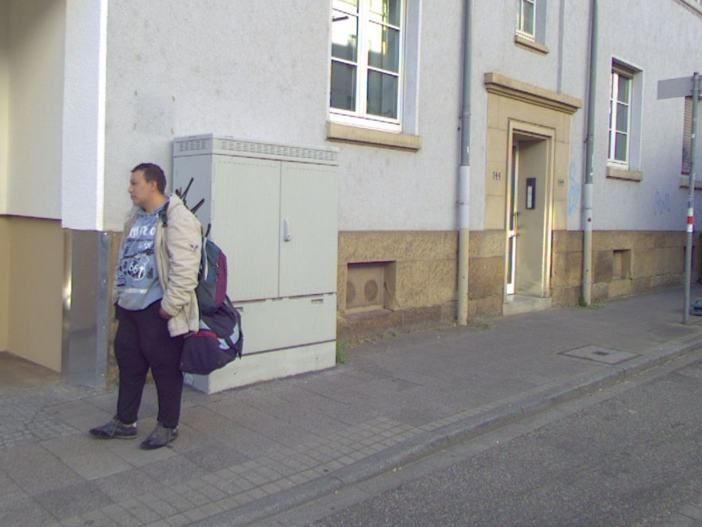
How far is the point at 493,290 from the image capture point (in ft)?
30.2

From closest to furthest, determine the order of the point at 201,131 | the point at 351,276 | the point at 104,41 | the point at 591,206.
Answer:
the point at 104,41, the point at 201,131, the point at 351,276, the point at 591,206

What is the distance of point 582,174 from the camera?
11.0 metres

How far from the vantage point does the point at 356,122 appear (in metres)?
7.28

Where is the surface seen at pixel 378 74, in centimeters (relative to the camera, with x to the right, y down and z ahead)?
(32, -211, 815)

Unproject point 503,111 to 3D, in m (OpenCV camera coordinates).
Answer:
(1.94, -1.88, 9.18)

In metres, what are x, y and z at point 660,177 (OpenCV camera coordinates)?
(5.68, -1.54, 13.66)

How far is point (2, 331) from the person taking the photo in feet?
19.9

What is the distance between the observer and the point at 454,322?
8.41m

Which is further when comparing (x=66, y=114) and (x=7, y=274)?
(x=7, y=274)

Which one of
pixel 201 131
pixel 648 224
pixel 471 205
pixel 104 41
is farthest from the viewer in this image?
pixel 648 224

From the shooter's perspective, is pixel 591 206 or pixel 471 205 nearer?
pixel 471 205

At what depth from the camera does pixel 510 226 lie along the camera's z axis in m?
9.49

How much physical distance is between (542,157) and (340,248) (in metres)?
4.67

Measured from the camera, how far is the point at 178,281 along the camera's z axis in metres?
3.80

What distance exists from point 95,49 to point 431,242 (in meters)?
4.44

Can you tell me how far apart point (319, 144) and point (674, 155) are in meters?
10.1

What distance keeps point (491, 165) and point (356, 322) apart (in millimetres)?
3044

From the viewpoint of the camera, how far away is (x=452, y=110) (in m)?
8.29

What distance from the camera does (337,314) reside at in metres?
6.11

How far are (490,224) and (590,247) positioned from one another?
286 cm

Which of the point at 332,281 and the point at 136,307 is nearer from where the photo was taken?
the point at 136,307

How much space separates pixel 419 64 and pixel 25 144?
4.23 m
